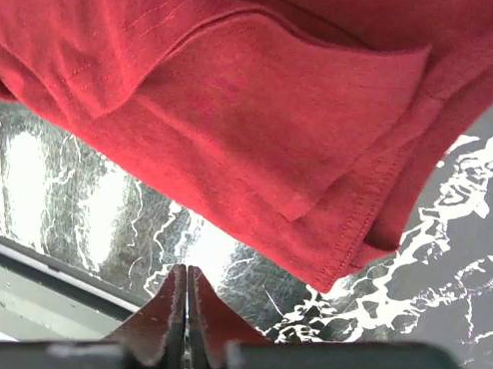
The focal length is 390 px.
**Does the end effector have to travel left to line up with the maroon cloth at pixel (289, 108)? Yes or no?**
no

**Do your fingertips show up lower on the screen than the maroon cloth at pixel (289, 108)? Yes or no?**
yes

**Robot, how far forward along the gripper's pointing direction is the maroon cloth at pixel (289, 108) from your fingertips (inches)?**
2.6 in

